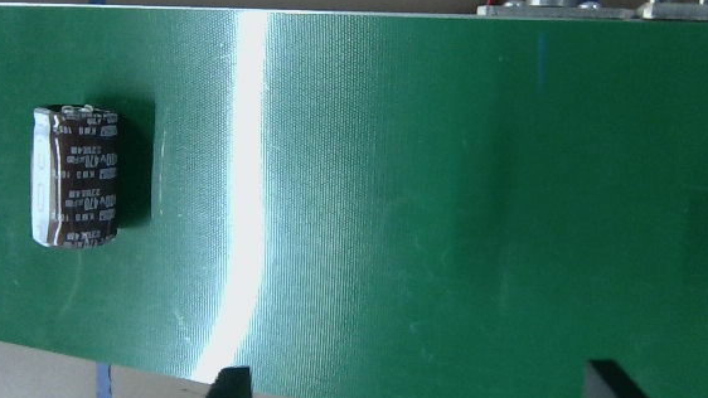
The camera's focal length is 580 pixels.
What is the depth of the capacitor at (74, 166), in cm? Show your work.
Physical size ~ 5.5 cm
Edge pixels: (74, 106), (74, 247)
Size in the image = 247 - 106 = 141 px
Depth = focal length * physical size / size in the image = 580 * 5.5 / 141 = 22.6 cm
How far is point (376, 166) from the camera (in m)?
0.213
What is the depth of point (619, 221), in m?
0.196
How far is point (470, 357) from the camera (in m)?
0.214
